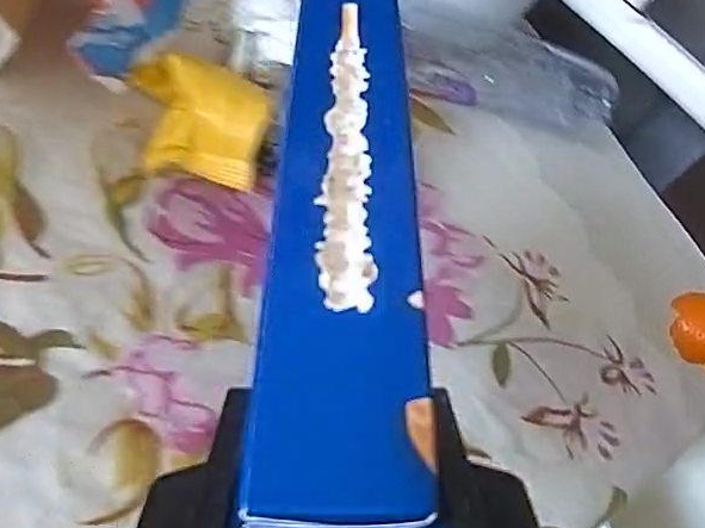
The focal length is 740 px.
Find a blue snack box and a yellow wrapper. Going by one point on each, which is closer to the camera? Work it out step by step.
Blue snack box: pixel (336, 480), depth ≈ 8.8 cm
Yellow wrapper: pixel (210, 131), depth ≈ 26.0 cm
Compare the depths: 8.8 < 26.0
Answer: blue snack box
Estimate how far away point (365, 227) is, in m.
0.117
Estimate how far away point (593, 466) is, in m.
0.323
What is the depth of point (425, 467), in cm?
8.9
